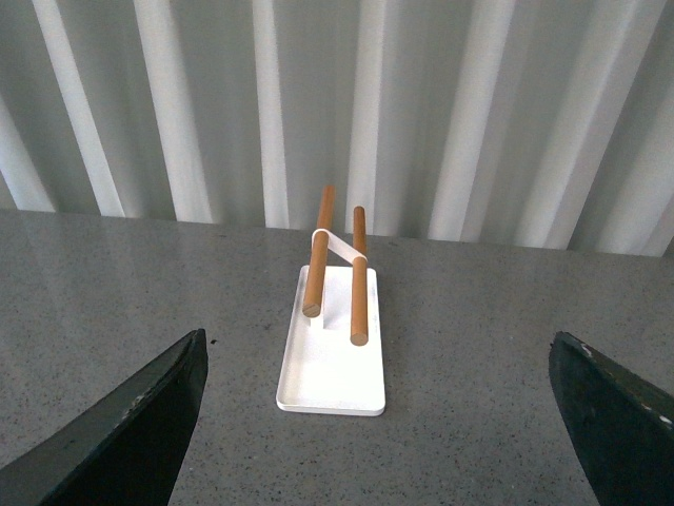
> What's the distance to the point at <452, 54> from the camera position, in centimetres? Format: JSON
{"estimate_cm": 57.3}
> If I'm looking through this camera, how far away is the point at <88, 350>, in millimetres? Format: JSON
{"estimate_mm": 464}
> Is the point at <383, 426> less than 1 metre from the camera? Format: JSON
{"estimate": true}
